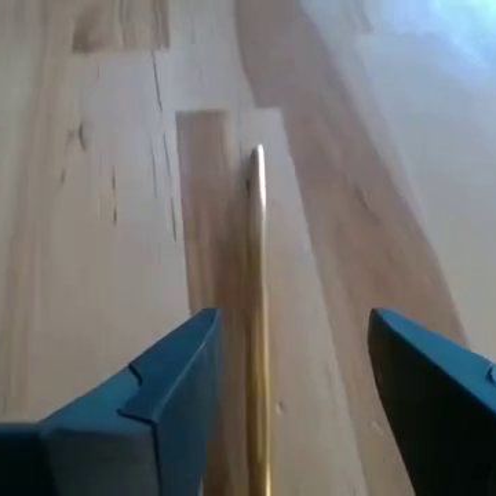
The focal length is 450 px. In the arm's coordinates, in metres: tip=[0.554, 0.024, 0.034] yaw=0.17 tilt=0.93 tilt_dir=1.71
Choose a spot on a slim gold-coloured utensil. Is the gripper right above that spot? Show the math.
Slim gold-coloured utensil: pixel (258, 339)
Where the gripper would land: (290, 367)
Error right in the image ≈ -0.010 m
Error up in the image ≈ 0.008 m
Image right, in the arm's axes = (cos(yaw), sin(yaw)) = (cos(0.17), sin(0.17)) = (0.986, 0.169)
Image up, in the arm's axes = (-sin(yaw), cos(yaw)) = (-0.169, 0.986)
Move = error right * image right + error up * image up = -0.010 * (0.986, 0.169) + 0.008 * (-0.169, 0.986) = (-0.011, 0.006) m
Goal = tip + move = (0.554, 0.024) + (-0.011, 0.006) = (0.543, 0.030) m
Distance to move = sqrt((-0.011)^2 + 0.006^2) = 0.013 m
Lined up (within 0.02 m)? 0.013 < 0.02, so yes
